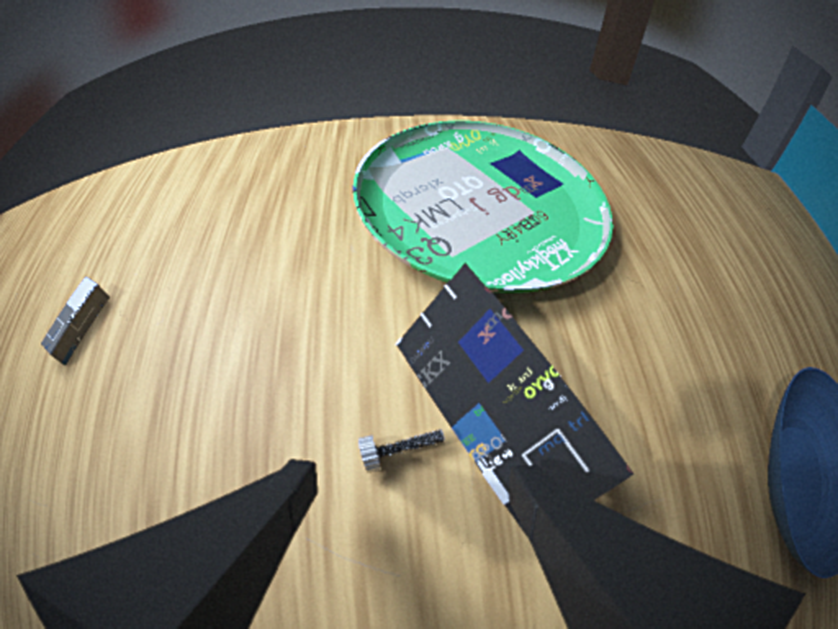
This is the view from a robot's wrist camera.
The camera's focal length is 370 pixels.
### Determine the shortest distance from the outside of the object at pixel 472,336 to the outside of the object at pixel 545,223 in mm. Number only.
5

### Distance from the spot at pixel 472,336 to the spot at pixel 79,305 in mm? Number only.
230

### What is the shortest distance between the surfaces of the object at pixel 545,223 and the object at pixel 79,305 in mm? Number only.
172

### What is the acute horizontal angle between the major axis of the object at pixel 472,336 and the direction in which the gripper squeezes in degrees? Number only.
57

